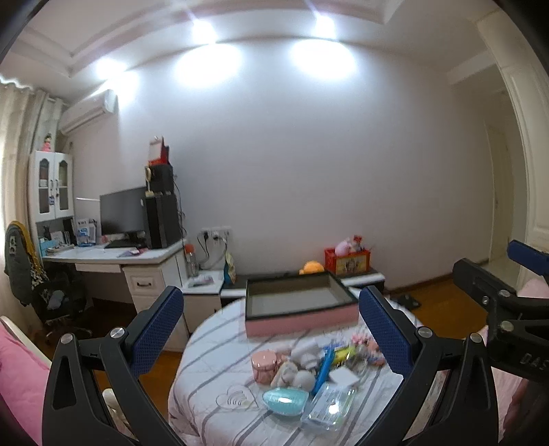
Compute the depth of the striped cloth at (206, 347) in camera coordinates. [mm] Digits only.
400
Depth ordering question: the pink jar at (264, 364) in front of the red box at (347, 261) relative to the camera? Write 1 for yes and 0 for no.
1
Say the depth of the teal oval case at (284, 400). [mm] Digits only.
230
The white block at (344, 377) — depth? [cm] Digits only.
27.0
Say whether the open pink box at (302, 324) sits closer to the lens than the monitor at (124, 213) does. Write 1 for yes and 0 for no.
1
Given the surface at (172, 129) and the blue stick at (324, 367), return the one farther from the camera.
surface at (172, 129)
